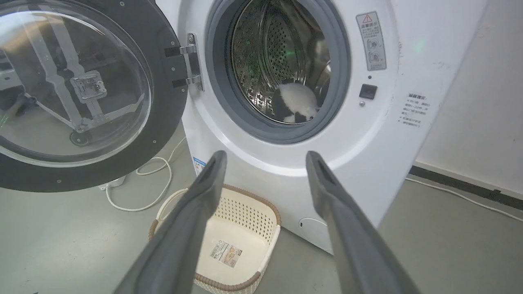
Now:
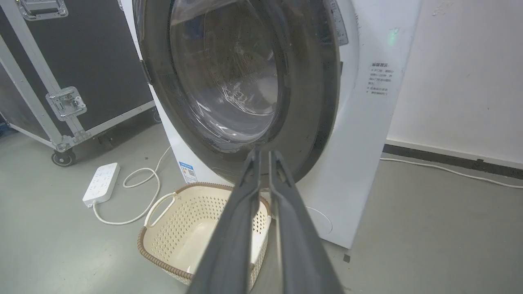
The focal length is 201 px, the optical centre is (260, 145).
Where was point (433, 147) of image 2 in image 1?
[450, 171]
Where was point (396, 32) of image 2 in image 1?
[440, 67]
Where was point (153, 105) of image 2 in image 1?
hidden
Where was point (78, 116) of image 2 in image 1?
[98, 100]
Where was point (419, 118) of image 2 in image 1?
[439, 140]
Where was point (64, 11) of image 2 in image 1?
out of view
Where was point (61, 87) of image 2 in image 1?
[85, 70]
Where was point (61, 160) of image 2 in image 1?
[78, 140]
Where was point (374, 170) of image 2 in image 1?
[393, 197]
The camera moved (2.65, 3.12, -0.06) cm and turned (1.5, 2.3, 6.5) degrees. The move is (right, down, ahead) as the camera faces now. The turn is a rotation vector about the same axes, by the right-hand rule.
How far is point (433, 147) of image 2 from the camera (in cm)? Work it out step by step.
Same point in image 1: (450, 171)
Lens distortion: too large to triangulate
Estimated depth ≈ 77.2 cm
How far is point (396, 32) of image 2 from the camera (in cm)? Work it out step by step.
Same point in image 1: (440, 67)
Lens distortion: too large to triangulate
Estimated depth ≈ 25.4 cm
